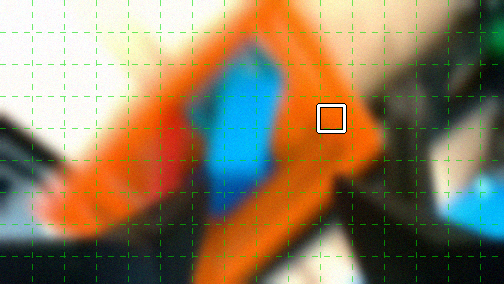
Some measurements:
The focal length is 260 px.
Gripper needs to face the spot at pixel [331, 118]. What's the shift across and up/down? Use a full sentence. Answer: Lining the jaws up with the spot at pixel [331, 118] requires a translation of 44 mm right and 10 mm up.
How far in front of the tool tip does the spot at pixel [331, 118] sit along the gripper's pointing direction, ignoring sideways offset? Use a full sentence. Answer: Along the tool axis, the spot at pixel [331, 118] sits beyond the tool tip by 72 mm.
